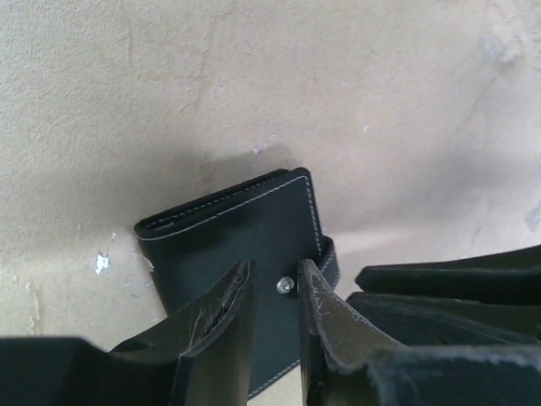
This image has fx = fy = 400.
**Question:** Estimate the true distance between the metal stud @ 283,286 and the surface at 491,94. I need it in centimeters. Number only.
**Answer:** 18.3

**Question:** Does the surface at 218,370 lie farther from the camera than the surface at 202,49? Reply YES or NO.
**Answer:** NO

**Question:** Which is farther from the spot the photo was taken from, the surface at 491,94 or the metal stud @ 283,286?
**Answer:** surface at 491,94

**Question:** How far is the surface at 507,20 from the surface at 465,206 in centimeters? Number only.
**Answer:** 12.1

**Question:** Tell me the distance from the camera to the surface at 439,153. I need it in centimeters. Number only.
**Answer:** 24.0

